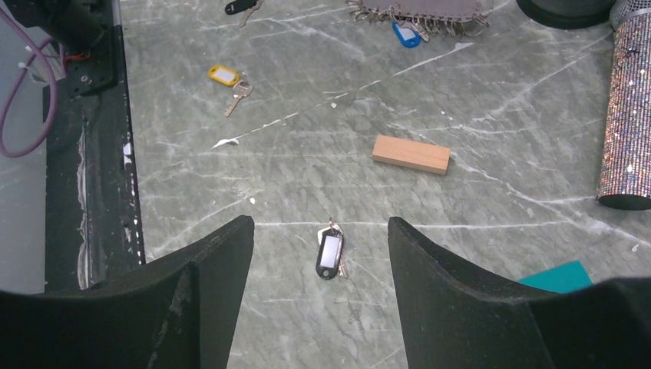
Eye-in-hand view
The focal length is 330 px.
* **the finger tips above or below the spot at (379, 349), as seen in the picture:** above
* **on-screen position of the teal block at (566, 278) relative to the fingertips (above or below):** below
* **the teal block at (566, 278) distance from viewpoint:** 27.5 centimetres
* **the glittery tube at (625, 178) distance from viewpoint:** 27.4 centimetres
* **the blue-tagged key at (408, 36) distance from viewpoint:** 40.0 centimetres
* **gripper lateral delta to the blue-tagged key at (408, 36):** 9.7 centimetres right
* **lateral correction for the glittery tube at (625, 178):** 25.0 centimetres right
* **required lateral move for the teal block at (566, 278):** right
